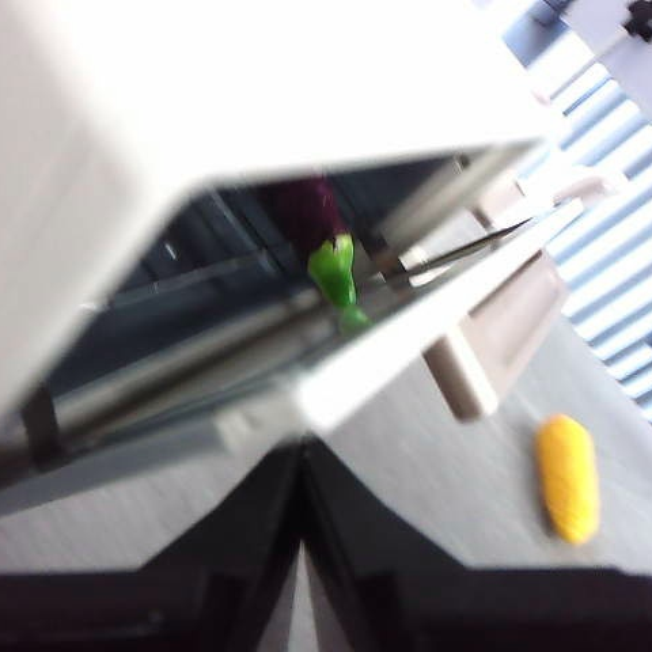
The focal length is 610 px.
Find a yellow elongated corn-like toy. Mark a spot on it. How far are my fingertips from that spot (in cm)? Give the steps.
Where the fingertips would meet: pixel (304, 475), depth ≈ 12.3 cm
Yellow elongated corn-like toy: pixel (565, 447), depth ≈ 54.6 cm
Forward = object depth − fingertip depth = 54.6 − 12.3 = 42.3 cm
Right of the fingertips ≈ 23.3 cm
Down from the fingertips ≈ 7.7 cm
Distance = √(forward² + right² + down²) = √(42.3² + 23.3² + 7.7²) = 48.9 cm
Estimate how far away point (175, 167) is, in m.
0.09
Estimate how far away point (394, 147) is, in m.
0.14
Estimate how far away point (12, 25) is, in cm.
8.5
